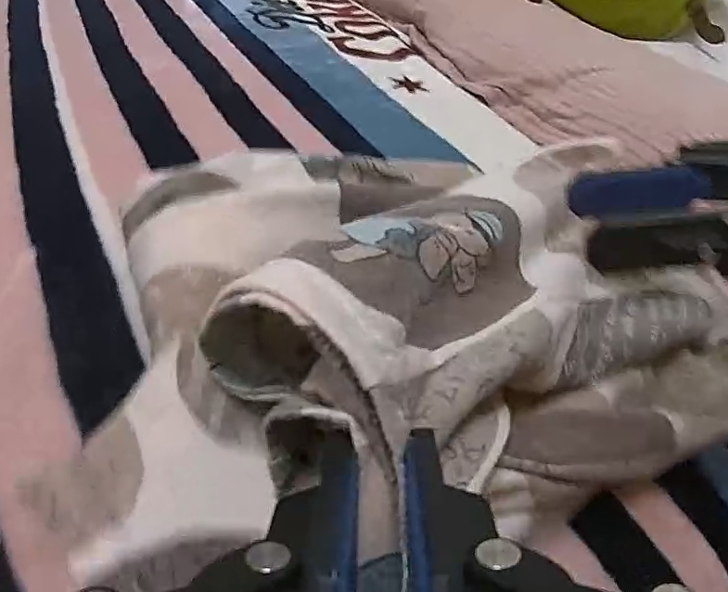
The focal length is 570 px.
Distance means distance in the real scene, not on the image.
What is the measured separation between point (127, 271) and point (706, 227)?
0.221 meters

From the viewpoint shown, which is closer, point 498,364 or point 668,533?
point 498,364

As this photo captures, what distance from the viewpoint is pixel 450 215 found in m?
0.193

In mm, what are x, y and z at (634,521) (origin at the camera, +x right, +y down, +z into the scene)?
(110, 92, 201)

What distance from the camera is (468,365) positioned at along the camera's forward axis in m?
0.165

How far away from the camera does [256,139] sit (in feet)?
1.145

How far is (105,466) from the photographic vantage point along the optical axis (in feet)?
0.490

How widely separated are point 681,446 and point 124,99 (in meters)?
0.382

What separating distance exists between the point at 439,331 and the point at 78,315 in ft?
0.455

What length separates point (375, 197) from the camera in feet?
0.788

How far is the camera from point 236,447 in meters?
0.153

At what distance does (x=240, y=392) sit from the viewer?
0.522ft

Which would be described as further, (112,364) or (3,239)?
(3,239)

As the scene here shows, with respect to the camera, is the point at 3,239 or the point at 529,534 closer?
the point at 529,534

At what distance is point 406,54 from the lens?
0.549 meters

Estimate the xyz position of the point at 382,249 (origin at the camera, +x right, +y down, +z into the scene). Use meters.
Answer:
(0.006, -0.014, 0.171)

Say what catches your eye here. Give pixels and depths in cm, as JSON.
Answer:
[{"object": "pants", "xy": [411, 266], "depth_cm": 17.2}]
